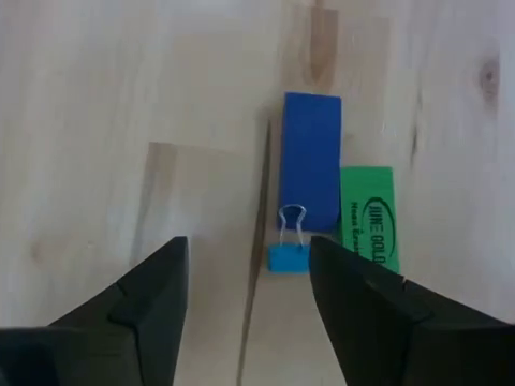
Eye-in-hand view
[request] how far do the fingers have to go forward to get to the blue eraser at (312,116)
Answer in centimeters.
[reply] Roughly 3 centimeters.
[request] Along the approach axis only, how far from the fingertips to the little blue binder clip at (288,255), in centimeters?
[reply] About 1 centimeter, forward only.
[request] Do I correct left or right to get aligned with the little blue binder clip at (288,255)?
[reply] From what I can see, right.
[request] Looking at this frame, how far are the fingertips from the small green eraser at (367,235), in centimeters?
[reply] 4 centimeters, roughly.
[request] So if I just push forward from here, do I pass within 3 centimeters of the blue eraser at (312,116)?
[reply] nope
